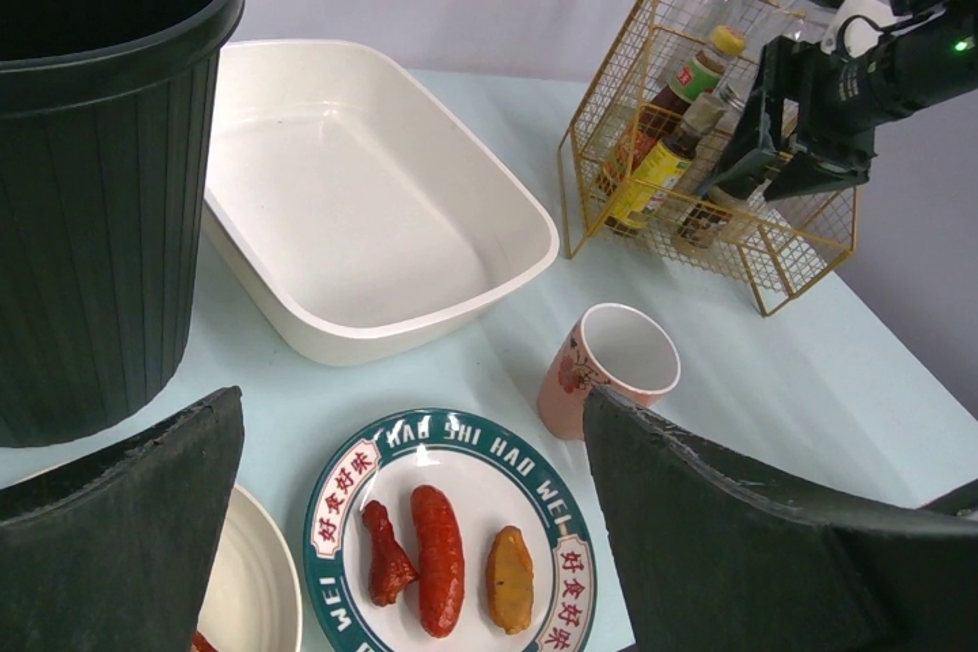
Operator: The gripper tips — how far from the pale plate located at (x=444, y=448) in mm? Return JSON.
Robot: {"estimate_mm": 297}
